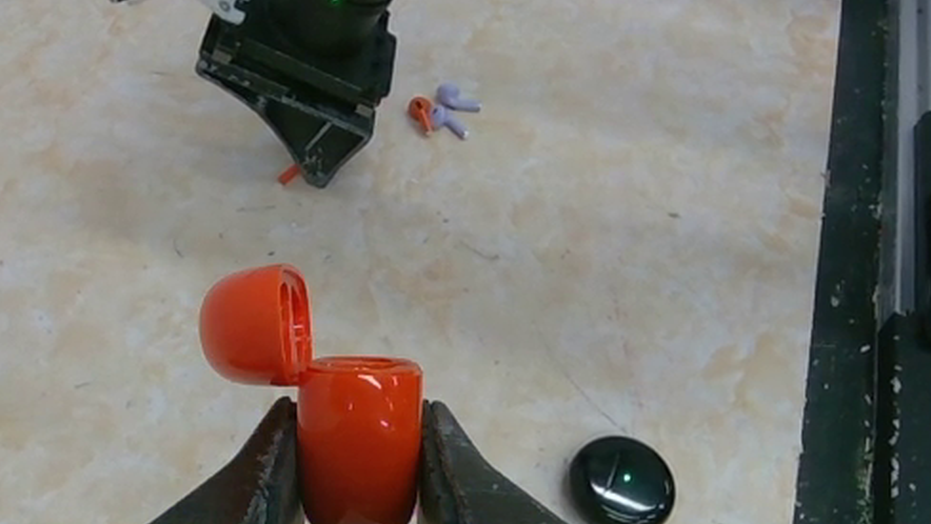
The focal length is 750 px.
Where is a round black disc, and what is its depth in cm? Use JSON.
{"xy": [623, 490], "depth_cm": 33.9}
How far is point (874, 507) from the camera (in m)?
0.36
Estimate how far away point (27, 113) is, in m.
0.53
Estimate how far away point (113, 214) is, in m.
0.47
